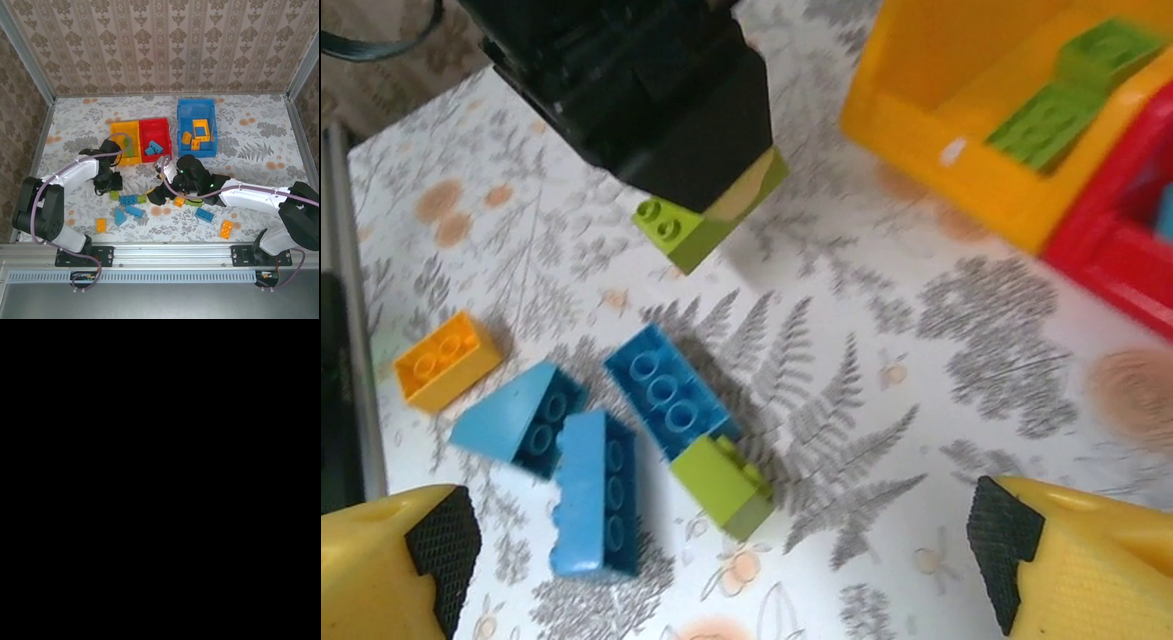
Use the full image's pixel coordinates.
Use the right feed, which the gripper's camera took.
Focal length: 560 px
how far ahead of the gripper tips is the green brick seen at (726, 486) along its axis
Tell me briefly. Around 8.7 centimetres to go.
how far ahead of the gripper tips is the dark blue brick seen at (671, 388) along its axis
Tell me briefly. Around 14.1 centimetres to go.
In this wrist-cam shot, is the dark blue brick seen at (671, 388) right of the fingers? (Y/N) N
